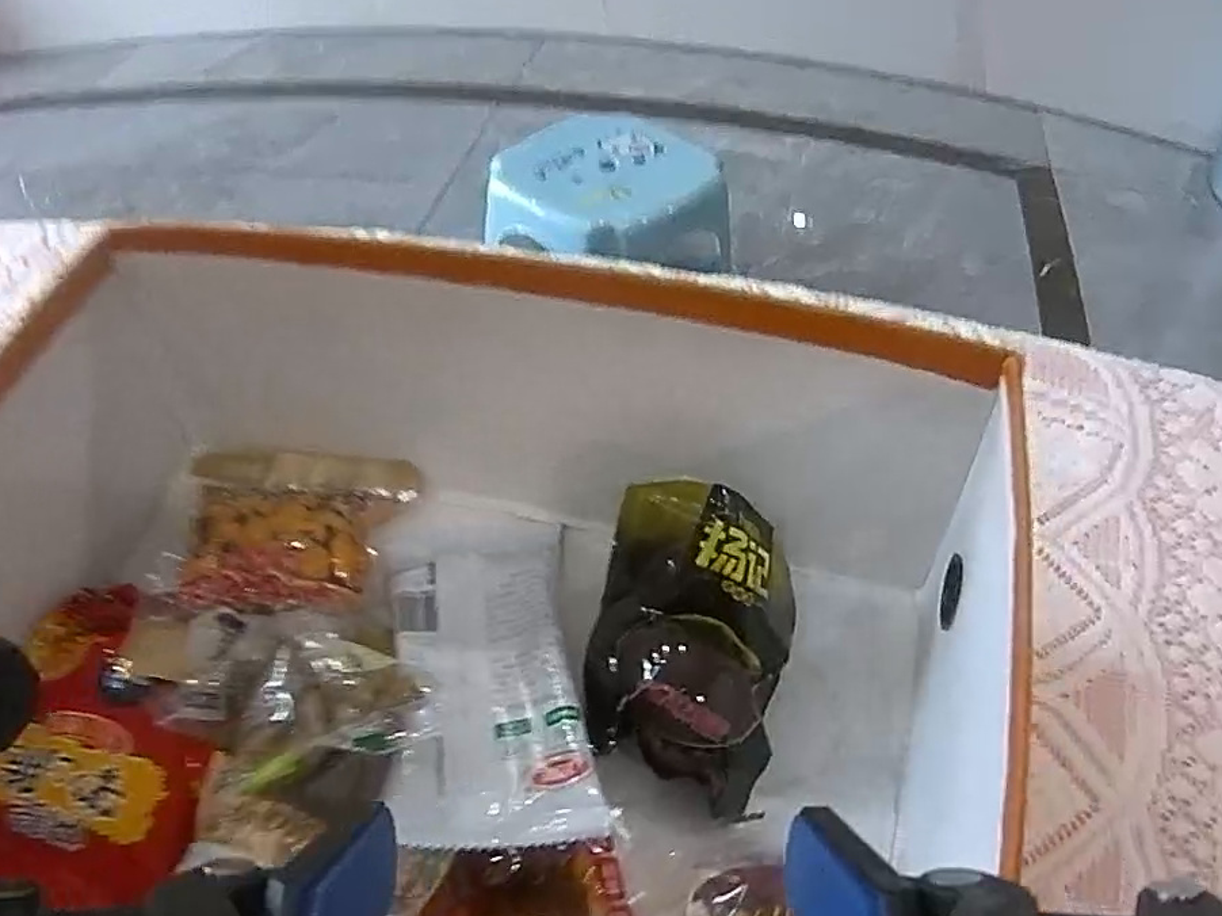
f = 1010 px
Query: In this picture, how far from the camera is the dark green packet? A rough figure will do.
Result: 11 inches
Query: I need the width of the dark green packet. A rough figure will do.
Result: 2 inches
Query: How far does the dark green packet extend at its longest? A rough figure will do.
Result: 3 inches
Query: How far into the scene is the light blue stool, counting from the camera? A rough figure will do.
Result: 37 inches
